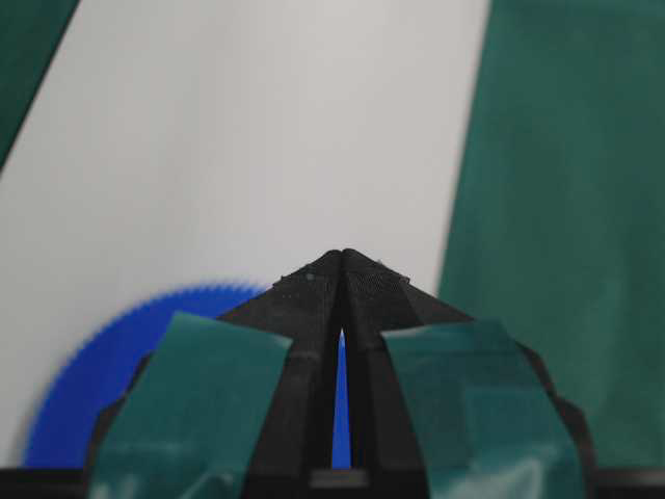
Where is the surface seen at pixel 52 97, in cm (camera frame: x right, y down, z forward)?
(-12.9, -7.1, 31.8)

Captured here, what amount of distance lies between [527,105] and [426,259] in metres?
0.10

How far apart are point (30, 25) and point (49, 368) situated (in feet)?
0.58

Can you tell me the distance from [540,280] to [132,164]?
0.635 feet

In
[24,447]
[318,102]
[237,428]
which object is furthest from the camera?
[318,102]

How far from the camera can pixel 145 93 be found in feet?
1.05

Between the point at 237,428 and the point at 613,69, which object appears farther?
the point at 613,69

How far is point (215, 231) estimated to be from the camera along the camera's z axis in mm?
296

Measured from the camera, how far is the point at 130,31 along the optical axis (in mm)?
331

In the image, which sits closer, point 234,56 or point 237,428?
point 237,428

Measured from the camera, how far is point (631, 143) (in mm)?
315

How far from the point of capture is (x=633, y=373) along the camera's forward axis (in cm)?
28.1

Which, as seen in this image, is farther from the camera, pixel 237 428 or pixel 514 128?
pixel 514 128

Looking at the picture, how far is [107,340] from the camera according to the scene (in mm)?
275

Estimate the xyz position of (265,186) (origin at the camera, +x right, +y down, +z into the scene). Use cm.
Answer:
(-2.6, -2.7, 30.5)

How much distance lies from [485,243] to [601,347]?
0.07 meters

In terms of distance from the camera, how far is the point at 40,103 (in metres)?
0.32

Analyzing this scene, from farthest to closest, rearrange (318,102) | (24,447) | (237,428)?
(318,102) > (24,447) > (237,428)

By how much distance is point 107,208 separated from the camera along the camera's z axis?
29.8 cm

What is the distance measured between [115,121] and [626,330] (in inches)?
9.90

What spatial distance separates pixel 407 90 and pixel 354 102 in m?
0.03

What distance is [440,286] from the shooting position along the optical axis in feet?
0.96

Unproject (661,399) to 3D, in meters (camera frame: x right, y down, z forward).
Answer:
(0.144, 0.065, 0.277)
